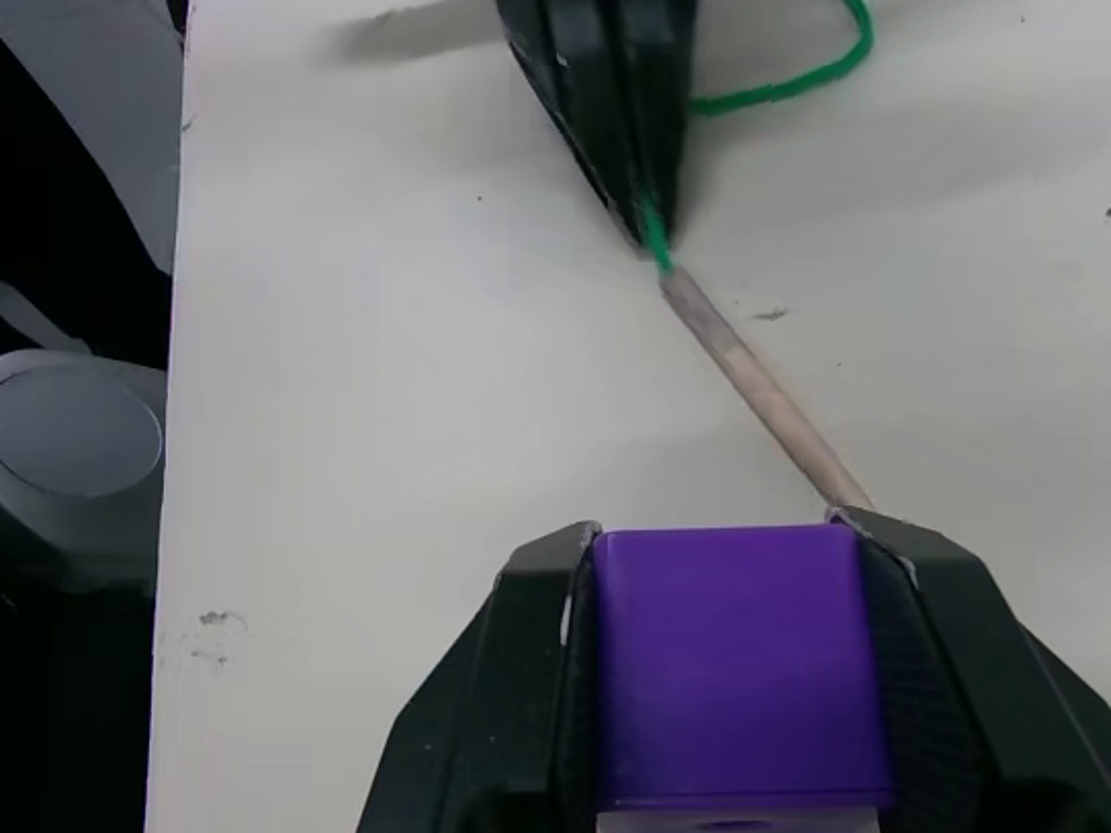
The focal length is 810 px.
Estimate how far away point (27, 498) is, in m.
0.26
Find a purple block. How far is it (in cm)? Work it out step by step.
Position in the image: (743, 735)
Endpoints: (599, 689), (873, 679)
Apparent span = sqrt((873 - 599)^2 + (689 - 679)^2) = 274 px
True span ≈ 2.6 cm
Distance = focal length * true span / apparent span = 810 * 2.6 / 274 = 7.7 cm
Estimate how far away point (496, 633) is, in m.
0.07
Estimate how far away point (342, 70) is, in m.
0.16
